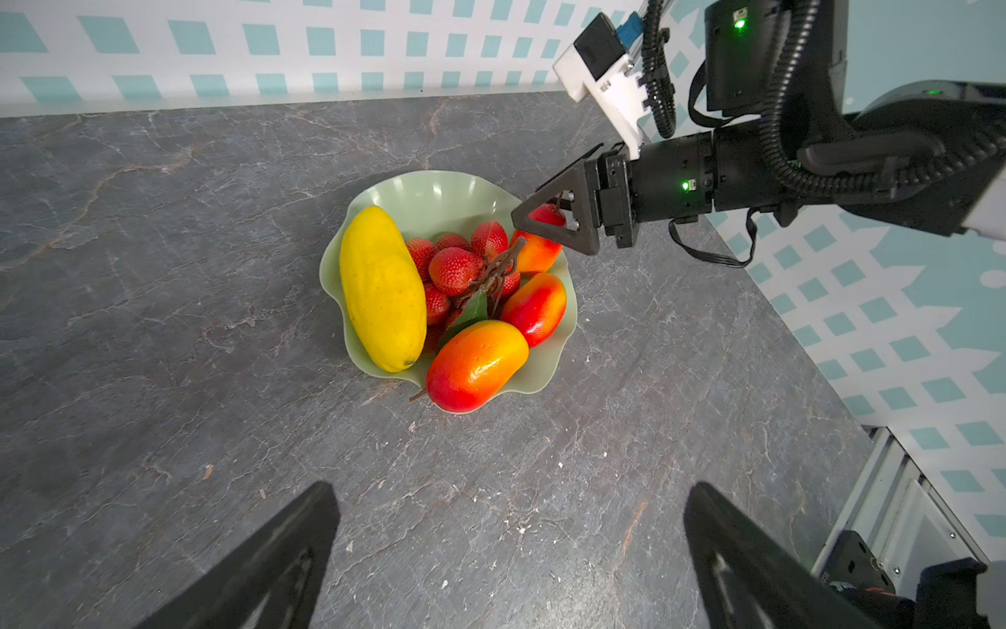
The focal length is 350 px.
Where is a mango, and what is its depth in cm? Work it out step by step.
Position in the image: (483, 355)
Endpoints: (436, 403), (512, 326)
Apparent size = √((512 − 436)² + (403 − 326)²) = 108 px
Physical size ≈ 7.6 cm
Depth = focal length × physical size / apparent size = 350 × 7.6 / 108 = 24.6 cm
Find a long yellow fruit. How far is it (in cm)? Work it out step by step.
Position in the image: (382, 284)
Endpoints: (351, 221), (413, 362)
Apparent size = √((413 − 351)² + (362 − 221)²) = 154 px
Physical size ≈ 11.3 cm
Depth = focal length × physical size / apparent size = 350 × 11.3 / 154 = 25.7 cm
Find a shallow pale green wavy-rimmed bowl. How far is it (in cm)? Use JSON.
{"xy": [431, 202], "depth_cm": 36.1}
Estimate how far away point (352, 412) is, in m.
0.296
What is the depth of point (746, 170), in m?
0.235
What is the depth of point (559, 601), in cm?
29.2
